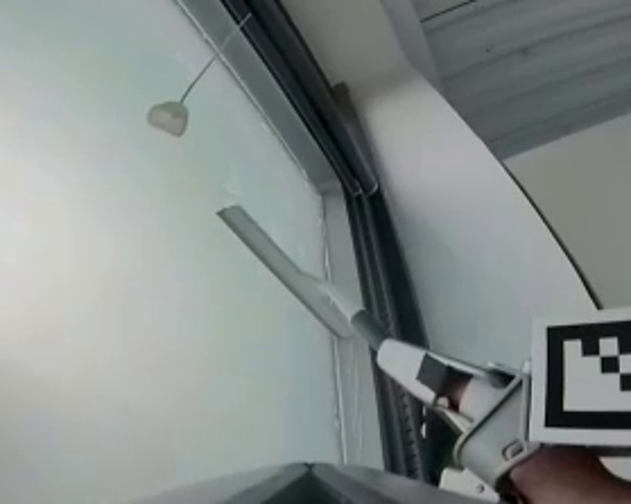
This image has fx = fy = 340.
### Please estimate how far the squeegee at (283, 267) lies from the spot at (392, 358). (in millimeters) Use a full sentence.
The actual distance between the squeegee at (283, 267) and the spot at (392, 358) is close to 142 mm.

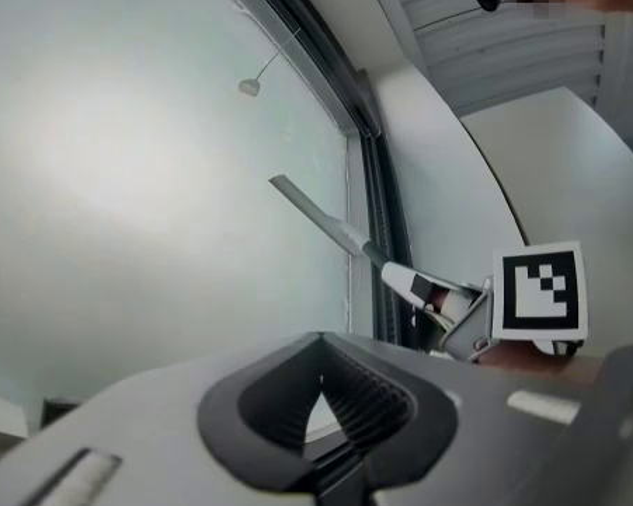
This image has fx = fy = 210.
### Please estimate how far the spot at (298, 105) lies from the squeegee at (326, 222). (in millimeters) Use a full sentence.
The actual distance between the spot at (298, 105) and the squeegee at (326, 222) is close to 288 mm.

